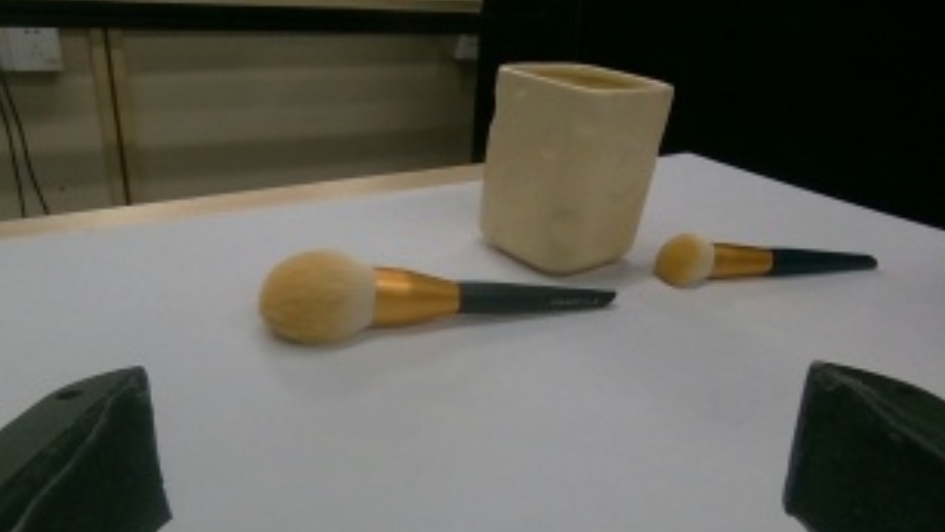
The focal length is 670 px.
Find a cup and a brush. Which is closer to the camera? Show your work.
Cup: at (580, 118), depth ≈ 35.0 cm
Brush: at (330, 293), depth ≈ 30.2 cm
Compare the depths: 30.2 < 35.0
Closer: brush
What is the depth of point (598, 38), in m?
1.323
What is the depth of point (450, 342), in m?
0.326
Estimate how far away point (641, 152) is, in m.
0.379
